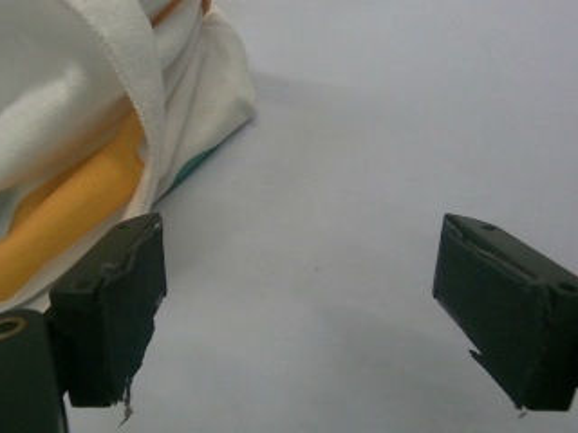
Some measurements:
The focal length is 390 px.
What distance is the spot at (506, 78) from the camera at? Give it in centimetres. 19.8
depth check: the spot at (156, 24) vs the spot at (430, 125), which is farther spot at (430, 125)
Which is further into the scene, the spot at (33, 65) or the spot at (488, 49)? spot at (488, 49)
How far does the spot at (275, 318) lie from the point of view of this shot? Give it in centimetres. 14.9
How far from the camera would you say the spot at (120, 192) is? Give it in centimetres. 13.9
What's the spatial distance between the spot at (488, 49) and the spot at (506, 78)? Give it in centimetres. 2.2
